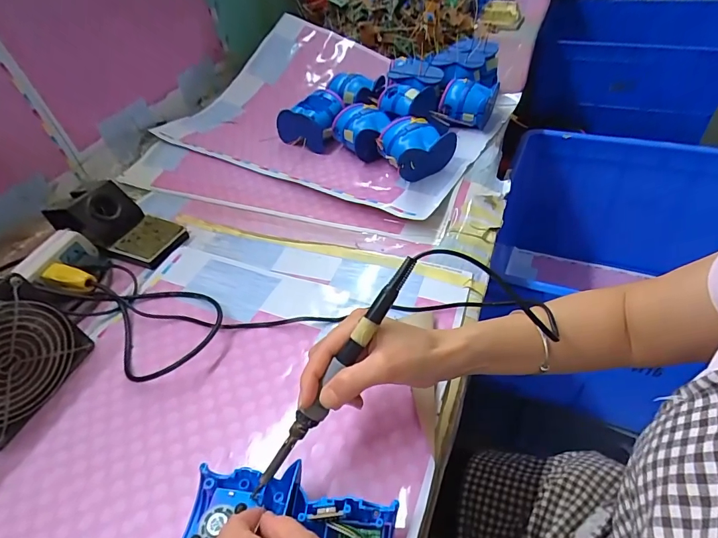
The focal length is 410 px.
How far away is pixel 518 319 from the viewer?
1.152 feet

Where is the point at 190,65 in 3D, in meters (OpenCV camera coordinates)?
(-0.311, -0.382, 0.808)

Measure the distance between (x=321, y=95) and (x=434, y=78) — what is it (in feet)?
0.623

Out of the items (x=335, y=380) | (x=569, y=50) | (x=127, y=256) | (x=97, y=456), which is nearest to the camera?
(x=335, y=380)

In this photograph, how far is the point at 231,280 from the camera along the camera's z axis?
1.728 feet

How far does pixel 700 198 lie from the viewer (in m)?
0.856

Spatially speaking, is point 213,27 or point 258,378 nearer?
point 258,378

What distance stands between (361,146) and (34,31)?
18.17 inches

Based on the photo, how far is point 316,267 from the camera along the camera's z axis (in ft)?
1.725

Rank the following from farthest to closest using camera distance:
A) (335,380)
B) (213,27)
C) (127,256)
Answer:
(213,27), (127,256), (335,380)

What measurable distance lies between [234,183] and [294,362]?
347 millimetres

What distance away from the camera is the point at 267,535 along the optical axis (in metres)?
0.274

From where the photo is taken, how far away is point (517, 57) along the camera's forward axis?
38.72 inches

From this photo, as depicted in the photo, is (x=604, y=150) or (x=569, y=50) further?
(x=569, y=50)

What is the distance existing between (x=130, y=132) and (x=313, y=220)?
15.27 inches

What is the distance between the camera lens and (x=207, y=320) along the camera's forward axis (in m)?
0.482

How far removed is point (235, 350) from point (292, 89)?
580mm

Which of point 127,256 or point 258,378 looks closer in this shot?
point 258,378

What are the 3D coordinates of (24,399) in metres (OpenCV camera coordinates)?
(-0.312, 0.123, 0.423)

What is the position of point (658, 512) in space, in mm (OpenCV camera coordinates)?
(156, 127, 198)

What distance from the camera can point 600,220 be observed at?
3.173 feet

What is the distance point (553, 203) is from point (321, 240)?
0.674 meters

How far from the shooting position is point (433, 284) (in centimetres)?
47.4
